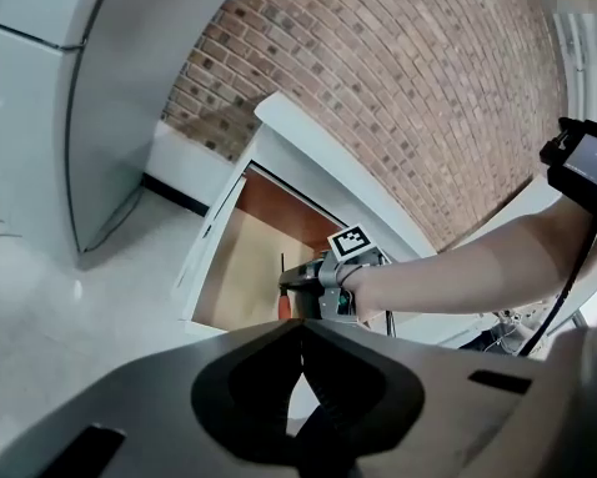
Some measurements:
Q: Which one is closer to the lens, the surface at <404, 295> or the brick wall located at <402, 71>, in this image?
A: surface at <404, 295>
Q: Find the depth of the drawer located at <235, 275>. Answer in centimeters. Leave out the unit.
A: 37.6
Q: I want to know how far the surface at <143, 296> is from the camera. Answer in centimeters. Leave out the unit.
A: 59.2
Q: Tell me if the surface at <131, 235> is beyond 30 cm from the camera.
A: Yep.
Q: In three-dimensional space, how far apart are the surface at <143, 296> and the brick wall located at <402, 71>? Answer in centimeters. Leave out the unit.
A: 140.7
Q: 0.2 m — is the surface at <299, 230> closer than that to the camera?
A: Nope.
